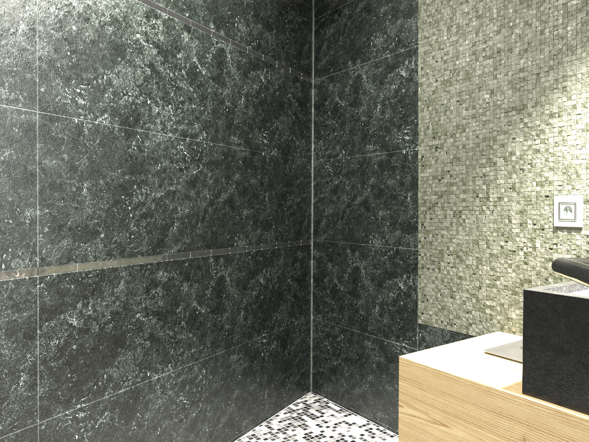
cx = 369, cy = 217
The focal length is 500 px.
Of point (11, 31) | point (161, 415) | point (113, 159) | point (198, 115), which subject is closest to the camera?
point (11, 31)

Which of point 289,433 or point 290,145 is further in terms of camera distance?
point 290,145

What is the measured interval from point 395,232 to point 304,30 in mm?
1571

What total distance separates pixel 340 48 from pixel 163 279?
1865mm

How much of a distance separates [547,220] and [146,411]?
1.94 m

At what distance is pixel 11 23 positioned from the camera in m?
1.68

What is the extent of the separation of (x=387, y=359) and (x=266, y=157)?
1.40 metres

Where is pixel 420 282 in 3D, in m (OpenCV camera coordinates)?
(0.27, 0.35, 2.73)

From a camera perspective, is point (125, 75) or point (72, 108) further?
point (125, 75)

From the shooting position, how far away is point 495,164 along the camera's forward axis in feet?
7.74

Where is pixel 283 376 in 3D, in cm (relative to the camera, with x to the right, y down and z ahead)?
(-56, 102, 323)

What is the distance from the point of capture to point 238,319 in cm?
280

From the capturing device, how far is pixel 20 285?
1715mm

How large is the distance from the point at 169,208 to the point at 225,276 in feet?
1.75

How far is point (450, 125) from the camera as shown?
2571mm

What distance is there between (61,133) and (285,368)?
1994 millimetres

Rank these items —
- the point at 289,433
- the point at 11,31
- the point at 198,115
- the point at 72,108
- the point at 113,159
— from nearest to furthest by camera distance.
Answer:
the point at 11,31, the point at 72,108, the point at 113,159, the point at 198,115, the point at 289,433

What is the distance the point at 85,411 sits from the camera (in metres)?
1.95

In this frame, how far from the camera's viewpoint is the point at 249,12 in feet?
9.36

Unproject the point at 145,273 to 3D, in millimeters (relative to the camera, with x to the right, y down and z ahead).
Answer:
(-984, 247, 2201)

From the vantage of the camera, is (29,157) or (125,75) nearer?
(29,157)

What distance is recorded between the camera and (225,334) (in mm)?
2702

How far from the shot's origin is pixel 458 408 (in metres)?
1.71
